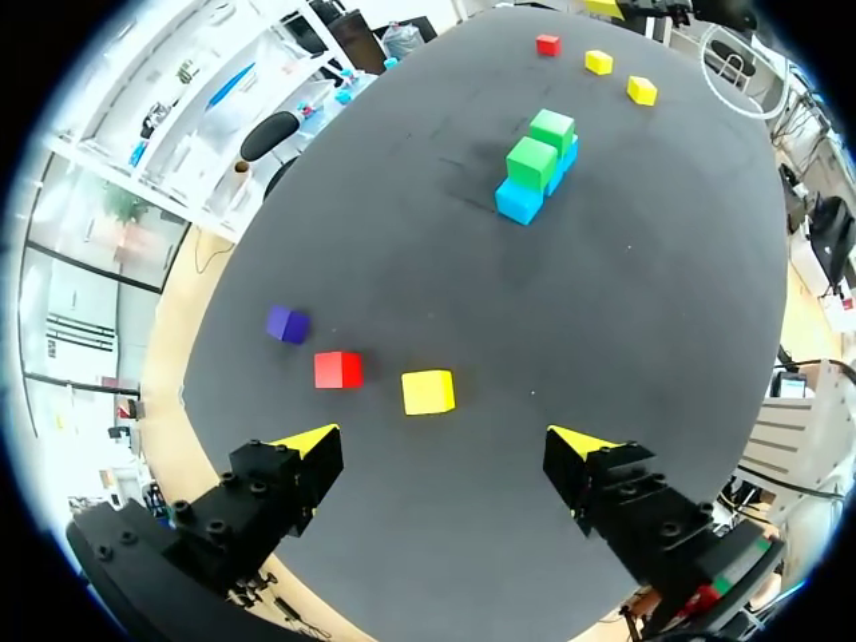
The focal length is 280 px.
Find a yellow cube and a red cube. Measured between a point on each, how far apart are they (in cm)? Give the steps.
Yellow cube: at (428, 391), depth ≈ 19.3 cm
Red cube: at (337, 371), depth ≈ 21.6 cm
Offset across the image ≈ 7.6 cm
Depth offset = 21.6 - 19.3 = 2.3 cm
Straight-line distance = √(offset across the image² + depth offset²) = √(7.6² + 2.3²) = 7.9 cm
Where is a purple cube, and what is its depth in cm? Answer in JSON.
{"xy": [288, 325], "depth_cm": 24.5}
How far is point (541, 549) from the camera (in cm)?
17.2
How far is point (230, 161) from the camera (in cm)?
87.2
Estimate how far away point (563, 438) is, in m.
0.089
